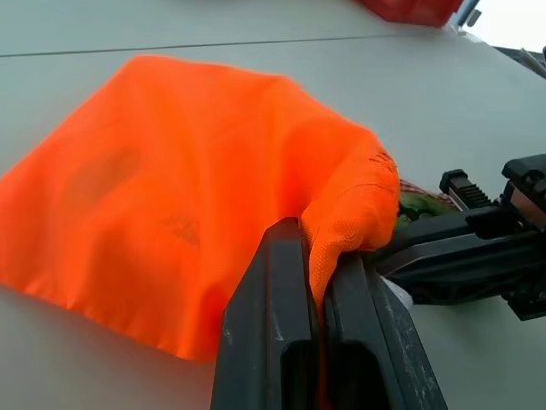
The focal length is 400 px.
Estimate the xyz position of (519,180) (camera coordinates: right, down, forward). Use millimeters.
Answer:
(90, -9, 145)

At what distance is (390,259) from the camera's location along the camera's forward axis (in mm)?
144

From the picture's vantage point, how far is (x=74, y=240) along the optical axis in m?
0.12

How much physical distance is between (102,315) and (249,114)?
0.08 m

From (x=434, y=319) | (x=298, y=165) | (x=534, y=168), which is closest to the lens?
(x=298, y=165)

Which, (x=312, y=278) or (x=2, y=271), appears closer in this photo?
(x=312, y=278)

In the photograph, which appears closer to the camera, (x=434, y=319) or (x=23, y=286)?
(x=23, y=286)

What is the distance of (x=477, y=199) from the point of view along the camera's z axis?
19.3 centimetres

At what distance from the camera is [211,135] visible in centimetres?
13.8

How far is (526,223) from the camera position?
15.0cm

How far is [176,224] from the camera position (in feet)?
0.41

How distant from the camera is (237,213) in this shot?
0.11m

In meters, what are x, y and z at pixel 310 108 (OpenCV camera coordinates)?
(0.011, -0.030, 0.123)

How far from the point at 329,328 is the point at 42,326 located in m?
0.10

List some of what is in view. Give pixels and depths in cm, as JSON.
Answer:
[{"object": "green tuft", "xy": [423, 201], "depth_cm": 19.7}]

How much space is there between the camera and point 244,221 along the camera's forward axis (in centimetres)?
11.1

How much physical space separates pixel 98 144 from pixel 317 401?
127 millimetres
